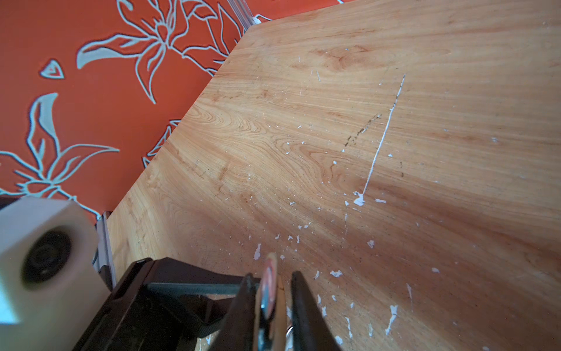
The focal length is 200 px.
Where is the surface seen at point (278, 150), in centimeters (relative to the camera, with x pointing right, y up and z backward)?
(0.7, 2.9, -32.3)

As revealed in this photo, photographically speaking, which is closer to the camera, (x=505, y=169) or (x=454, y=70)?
(x=505, y=169)

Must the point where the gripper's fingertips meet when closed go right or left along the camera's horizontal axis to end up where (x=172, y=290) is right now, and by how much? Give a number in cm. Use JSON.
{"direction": "left", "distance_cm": 6.3}

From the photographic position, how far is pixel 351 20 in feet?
1.257

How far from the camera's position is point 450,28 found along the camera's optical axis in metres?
0.259

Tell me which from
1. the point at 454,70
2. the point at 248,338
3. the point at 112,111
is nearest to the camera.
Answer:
the point at 248,338

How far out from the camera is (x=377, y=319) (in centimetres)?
16.8

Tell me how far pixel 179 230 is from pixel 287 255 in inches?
9.06

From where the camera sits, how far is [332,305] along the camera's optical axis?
0.189 metres

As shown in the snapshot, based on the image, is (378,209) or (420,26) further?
(420,26)

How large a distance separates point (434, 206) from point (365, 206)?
0.194 ft

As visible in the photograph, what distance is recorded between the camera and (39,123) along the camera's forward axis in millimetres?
452

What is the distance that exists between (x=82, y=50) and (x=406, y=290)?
72.6 centimetres

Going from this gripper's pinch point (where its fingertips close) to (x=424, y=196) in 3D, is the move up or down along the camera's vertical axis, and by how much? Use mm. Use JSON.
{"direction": "up", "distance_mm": 26}

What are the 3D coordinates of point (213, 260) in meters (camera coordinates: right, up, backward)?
(-0.089, -0.126, -0.289)

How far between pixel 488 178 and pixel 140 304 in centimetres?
28.2

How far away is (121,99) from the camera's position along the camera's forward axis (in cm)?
53.6

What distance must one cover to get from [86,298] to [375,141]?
28.1 centimetres

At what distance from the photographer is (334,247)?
0.693ft

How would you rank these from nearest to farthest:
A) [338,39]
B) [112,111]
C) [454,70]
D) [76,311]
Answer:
[76,311] → [454,70] → [338,39] → [112,111]

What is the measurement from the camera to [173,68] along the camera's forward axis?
59.3cm

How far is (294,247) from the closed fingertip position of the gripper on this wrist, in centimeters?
14.7

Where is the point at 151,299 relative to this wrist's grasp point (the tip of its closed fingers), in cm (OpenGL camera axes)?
(-7.7, -2.7, -3.1)

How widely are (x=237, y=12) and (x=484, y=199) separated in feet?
2.527

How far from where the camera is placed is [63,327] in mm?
93

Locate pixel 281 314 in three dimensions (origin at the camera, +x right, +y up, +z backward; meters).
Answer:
(0.003, -0.055, -0.080)

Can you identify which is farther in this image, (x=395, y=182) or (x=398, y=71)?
(x=398, y=71)
